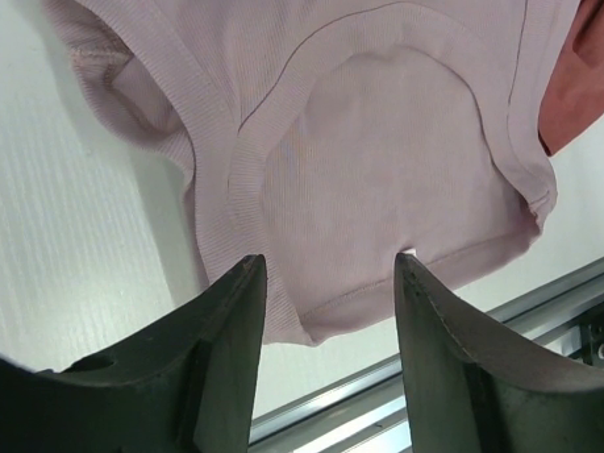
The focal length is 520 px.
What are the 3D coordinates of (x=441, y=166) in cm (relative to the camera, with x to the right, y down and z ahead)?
(9.4, -4.1, 34.2)

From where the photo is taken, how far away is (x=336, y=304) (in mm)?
316

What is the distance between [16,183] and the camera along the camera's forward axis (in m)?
0.236

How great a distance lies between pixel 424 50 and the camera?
0.292 meters

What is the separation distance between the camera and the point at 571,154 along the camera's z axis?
0.401 meters

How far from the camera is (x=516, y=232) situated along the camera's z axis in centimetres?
36.6

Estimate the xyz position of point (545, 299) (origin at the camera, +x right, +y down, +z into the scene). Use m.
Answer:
(0.197, 0.059, 0.409)

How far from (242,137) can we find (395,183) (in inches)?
4.70

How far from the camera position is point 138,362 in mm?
75

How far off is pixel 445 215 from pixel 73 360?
0.787 feet

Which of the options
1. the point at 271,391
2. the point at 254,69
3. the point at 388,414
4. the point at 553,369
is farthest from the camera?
the point at 388,414

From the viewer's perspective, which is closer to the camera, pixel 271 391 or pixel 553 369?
pixel 553 369

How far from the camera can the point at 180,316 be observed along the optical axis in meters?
0.100

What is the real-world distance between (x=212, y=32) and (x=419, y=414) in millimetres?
184

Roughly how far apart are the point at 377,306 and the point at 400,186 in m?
0.078

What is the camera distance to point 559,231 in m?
0.405

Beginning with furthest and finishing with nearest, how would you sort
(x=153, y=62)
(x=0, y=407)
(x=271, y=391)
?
(x=271, y=391), (x=153, y=62), (x=0, y=407)

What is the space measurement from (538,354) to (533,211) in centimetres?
30.7

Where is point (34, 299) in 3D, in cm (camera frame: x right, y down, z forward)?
(-12.4, 3.4, 24.6)

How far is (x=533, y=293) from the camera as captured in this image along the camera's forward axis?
400 millimetres

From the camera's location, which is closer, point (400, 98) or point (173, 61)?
point (173, 61)

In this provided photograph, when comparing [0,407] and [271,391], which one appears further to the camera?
[271,391]
